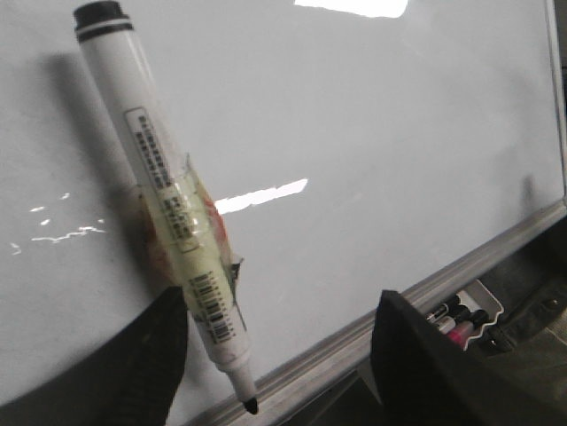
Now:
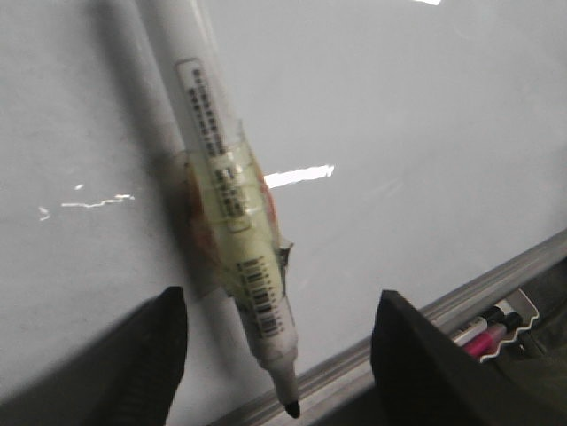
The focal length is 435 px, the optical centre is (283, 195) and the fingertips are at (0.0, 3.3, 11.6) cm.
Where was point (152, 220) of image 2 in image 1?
[113, 247]
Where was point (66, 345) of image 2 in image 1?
[42, 363]
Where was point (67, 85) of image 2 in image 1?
[32, 135]
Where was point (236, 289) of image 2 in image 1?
[190, 302]
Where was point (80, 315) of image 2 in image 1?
[52, 336]
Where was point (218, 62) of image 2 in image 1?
[162, 108]
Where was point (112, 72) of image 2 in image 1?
[70, 121]
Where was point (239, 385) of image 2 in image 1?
[204, 390]
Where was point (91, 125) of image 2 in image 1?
[54, 168]
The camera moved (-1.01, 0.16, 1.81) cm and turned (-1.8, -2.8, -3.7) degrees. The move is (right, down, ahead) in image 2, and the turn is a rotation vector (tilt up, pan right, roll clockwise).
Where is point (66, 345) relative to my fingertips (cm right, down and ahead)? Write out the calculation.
In image 1: (42, 363)
Lens distortion: small
Corrected for the turn = (42, 363) rotated by (1.8, 2.8, 3.7) degrees = (62, 329)
Disparity in y = 329 - 345 = -16 px
Pixels from centre = 329 - 195 = 134 px
Depth = (focal length × move down - pixels from centre × move ahead) / disparity = (435 × 0.16 - 134 × 1.81) / (-16) = (69.6 - 242.54) / (-16) = -172.94 / (-16) = 10.8 cm
Right of the camera = (x - centre x) × depth / focal length = (66 - 283) × 10.8 / 435 = -5.4 cm
Down from the camera = (y - centre y) × depth / focal length = (345 - 195) × 10.8 / 435 = 3.7 cm
Offset = (right, down, depth) - fingertips = (-5.4, 3.7, 10.8) - (0.0, 3.3, 11.6) = (-5.4, 0.4, -0.8) cm
Between the fingers? no
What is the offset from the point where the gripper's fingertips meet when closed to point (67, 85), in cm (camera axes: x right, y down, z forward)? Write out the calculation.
In image 1: (32, 135)
Lens distortion: small
Corrected for the turn = (32, 135) rotated by (1.8, 2.8, 3.7) degrees = (63, 108)
Disparity in y = 108 - 85 = 23 px
Pixels from centre = 108 - 195 = -87 px
Depth = (focal length × move down - pixels from centre × move ahead) / disparity = (435 × 0.16 - (-87) × 1.81) / 23 = (69.6 - (-157.47)) / 23 = 227.07 / 23 = 9.9 cm
Right of the camera = (x - centre x) × depth / focal length = (67 - 283) × 9.9 / 435 = -4.9 cm
Down from the camera = (y - centre y) × depth / focal length = (85 - 195) × 9.9 / 435 = -2.5 cm
Offset = (right, down, depth) - fingertips = (-4.9, -2.5, 9.9) - (0.0, 3.3, 11.6) = (-4.9, -5.8, -1.7) cm
Between the fingers? no
